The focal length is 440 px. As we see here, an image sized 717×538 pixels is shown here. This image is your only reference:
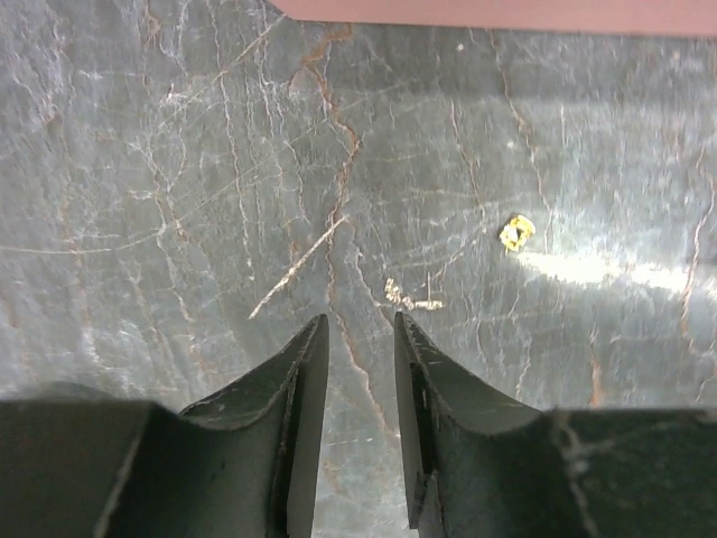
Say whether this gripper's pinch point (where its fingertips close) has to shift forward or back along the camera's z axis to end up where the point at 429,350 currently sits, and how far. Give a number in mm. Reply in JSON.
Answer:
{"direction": "back", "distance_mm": 35}

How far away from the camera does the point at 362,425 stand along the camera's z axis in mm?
205

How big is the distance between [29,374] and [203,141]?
174 mm

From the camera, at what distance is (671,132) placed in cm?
15.0

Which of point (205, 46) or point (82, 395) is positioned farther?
point (82, 395)

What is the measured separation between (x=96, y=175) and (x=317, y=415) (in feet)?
0.536

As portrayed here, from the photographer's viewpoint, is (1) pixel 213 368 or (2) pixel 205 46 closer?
(2) pixel 205 46

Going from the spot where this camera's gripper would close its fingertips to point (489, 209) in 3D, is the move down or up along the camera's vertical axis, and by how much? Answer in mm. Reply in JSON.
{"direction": "up", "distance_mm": 42}

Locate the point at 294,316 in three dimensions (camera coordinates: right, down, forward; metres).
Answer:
(-0.032, 0.021, 0.199)

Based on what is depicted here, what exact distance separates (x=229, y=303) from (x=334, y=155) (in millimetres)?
85

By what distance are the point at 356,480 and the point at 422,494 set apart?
5.66 inches

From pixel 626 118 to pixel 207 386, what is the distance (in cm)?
21.4

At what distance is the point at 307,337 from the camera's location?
0.124 meters

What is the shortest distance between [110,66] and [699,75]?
0.748 feet

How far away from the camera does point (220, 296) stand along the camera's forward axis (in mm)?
205

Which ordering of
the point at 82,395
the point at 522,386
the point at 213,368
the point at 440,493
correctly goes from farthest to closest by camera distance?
1. the point at 82,395
2. the point at 213,368
3. the point at 522,386
4. the point at 440,493

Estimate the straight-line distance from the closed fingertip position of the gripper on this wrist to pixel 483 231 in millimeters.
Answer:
63

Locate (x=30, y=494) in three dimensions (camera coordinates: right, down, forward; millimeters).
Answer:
(-23, 15, 30)

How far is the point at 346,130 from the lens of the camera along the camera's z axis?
0.174 meters

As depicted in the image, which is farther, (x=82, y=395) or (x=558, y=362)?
(x=82, y=395)

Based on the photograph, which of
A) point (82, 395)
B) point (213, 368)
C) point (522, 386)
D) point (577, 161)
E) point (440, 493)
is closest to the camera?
point (440, 493)

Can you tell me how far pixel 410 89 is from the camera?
0.542 ft

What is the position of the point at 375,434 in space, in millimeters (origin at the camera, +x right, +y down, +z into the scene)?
(5, 76, 205)

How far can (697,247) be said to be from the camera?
0.156 metres

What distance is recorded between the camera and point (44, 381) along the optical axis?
0.799 feet

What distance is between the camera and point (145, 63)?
0.610ft

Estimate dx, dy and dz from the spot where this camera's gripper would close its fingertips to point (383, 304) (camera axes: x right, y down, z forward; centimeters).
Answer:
(1.0, -0.4, 3.9)
